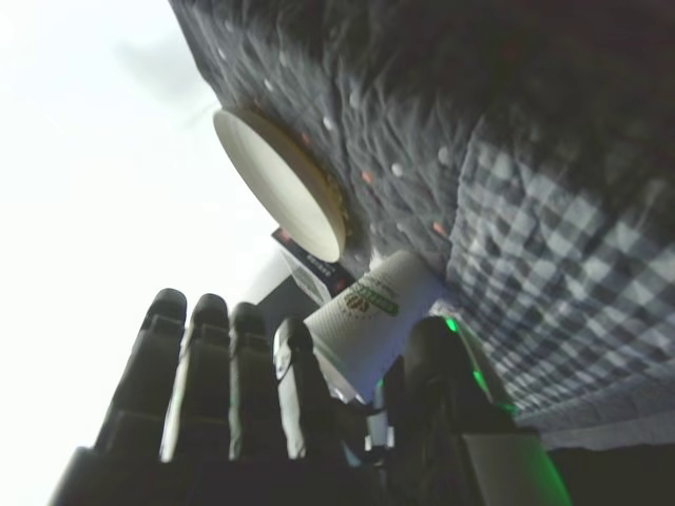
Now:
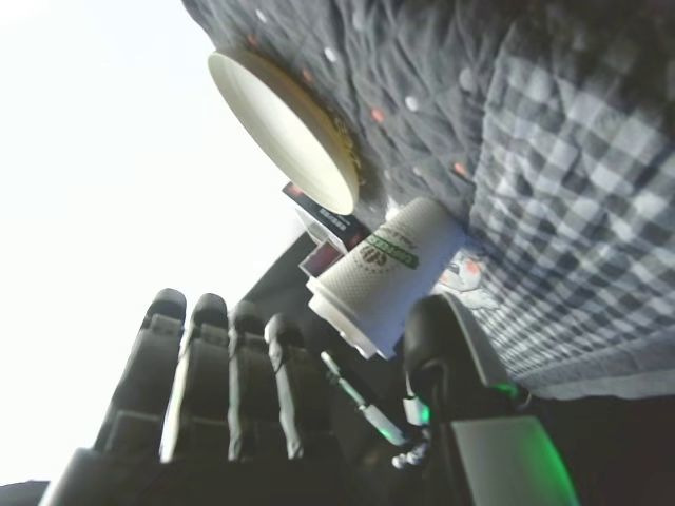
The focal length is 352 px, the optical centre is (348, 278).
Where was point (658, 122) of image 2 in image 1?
[599, 202]
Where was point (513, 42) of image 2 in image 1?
[482, 130]
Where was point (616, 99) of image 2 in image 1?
[565, 181]
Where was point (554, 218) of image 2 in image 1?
[519, 276]
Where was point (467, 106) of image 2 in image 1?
[444, 178]
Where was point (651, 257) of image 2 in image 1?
[602, 314]
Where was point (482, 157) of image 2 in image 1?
[457, 220]
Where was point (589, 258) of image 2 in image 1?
[550, 313]
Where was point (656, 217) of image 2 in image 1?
[603, 280]
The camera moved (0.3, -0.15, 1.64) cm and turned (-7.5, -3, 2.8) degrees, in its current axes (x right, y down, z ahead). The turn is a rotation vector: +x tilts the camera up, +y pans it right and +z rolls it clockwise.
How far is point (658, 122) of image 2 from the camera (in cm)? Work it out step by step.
In image 1: (599, 202)
Lens distortion: too large to triangulate
Depth by eye ≈ 11.9 cm
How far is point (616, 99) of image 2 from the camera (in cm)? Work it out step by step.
In image 1: (565, 181)
Lens distortion: too large to triangulate
Depth by eye ≈ 12.4 cm
